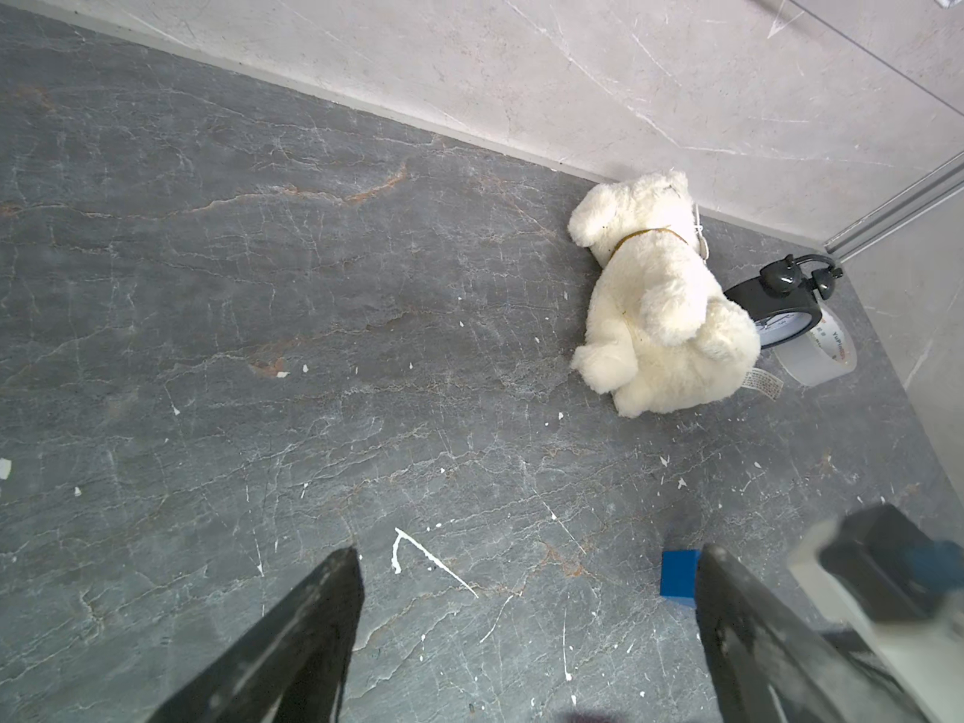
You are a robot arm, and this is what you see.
[request] Relative to the gripper, how far over to the left or right is the clock?
[reply] Right by 0.273 meters
[request] Relative to the gripper, how far over to the left or right is the blue brick?
[reply] Right by 0.120 meters
[request] Relative to the gripper, how far over to the left or right is the plush toy?
[reply] Right by 0.095 meters
[request] What is the projected distance from the fingertips to the blue brick along the approach direction?
[reply] Roughly 0.148 meters
